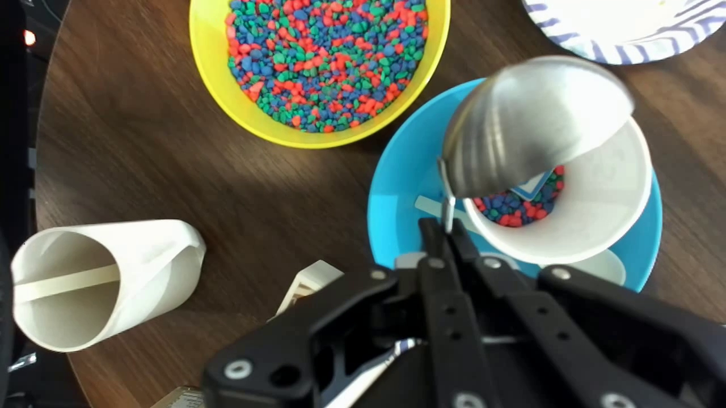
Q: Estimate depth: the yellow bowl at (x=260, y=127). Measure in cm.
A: 28.4
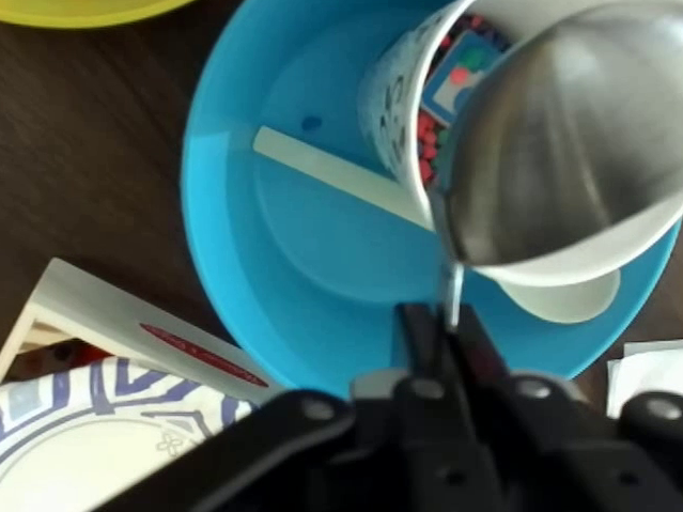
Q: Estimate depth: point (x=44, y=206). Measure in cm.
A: 29.8
